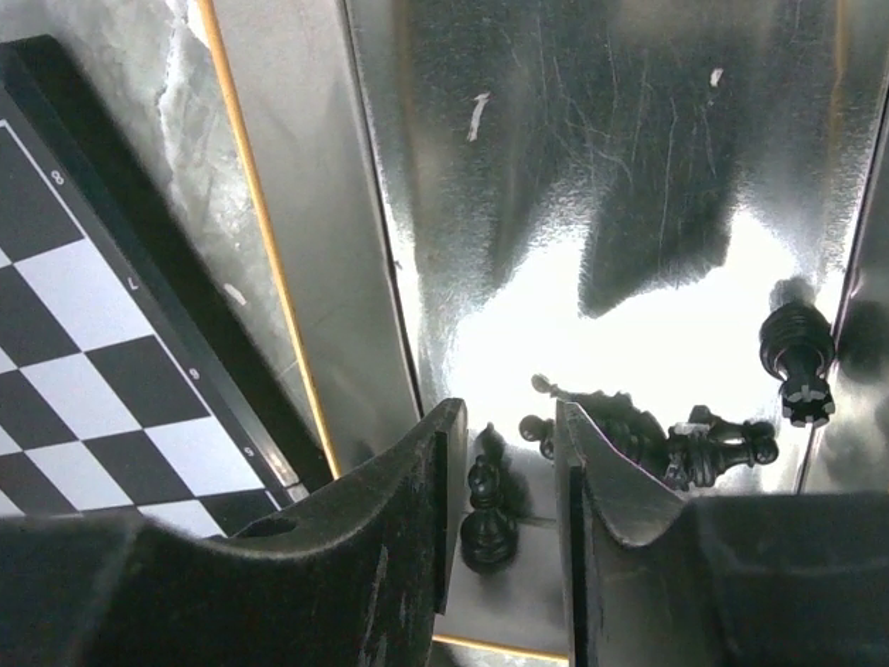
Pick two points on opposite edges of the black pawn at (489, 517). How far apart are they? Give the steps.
Physical span ≈ 3.7 cm
Opposite edges: (489, 460), (489, 572)
Span in the image = 572 - 460 = 112 px
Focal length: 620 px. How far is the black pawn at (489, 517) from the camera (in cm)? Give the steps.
Distance = focal length · physical span / span in the image = 620 · 3.7 / 112 = 20.5 cm
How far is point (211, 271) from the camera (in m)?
0.185
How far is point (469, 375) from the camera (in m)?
0.182
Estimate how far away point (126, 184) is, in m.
0.167
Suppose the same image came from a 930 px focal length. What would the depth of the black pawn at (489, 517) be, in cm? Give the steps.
Distance = focal length · physical span / span in the image = 930 · 3.7 / 112 = 30.7 cm
